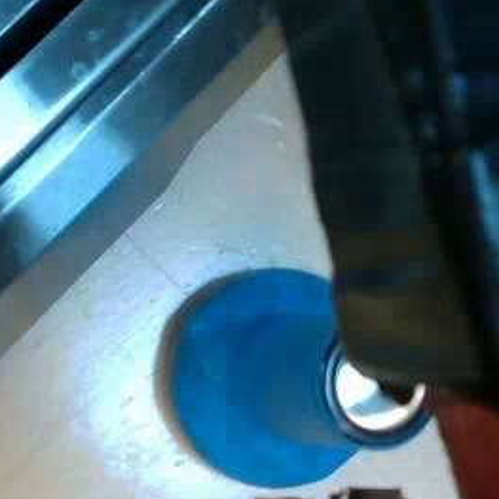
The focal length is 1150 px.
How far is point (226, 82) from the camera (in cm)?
23.6
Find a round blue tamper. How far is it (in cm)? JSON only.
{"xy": [272, 403], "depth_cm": 22.4}
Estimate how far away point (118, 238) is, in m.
0.26
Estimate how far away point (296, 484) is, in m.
0.27
